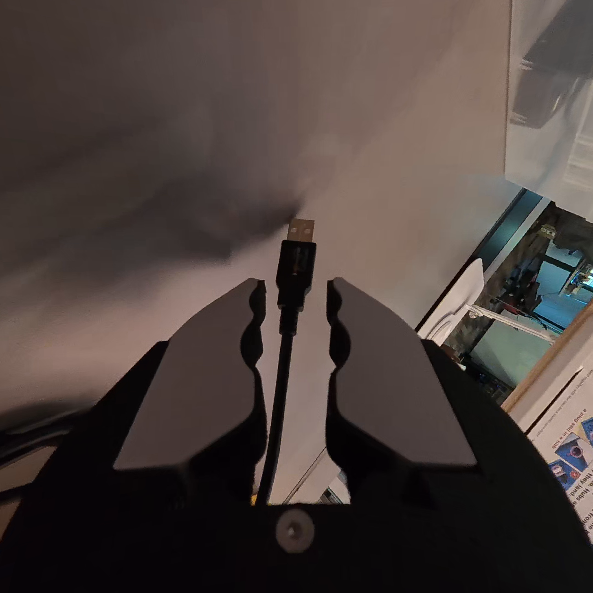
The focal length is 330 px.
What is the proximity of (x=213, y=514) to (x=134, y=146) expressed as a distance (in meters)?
0.096

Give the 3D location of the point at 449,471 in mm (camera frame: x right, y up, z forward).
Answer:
(29, -33, 62)

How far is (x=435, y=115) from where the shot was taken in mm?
187

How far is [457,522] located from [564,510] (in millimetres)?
19

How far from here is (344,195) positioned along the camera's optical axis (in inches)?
6.76

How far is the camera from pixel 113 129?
91mm

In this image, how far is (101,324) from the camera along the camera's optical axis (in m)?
0.119

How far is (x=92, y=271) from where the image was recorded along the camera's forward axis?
10.7cm

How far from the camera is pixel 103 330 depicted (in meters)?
0.121

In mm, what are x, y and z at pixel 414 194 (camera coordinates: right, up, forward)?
(78, 68, 219)

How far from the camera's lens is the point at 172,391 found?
0.079m

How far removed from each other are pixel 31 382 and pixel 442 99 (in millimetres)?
232

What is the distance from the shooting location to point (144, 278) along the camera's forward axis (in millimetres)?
121

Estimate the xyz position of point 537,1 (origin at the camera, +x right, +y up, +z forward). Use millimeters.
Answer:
(122, 150, 168)

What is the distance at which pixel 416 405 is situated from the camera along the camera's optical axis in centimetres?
7.5
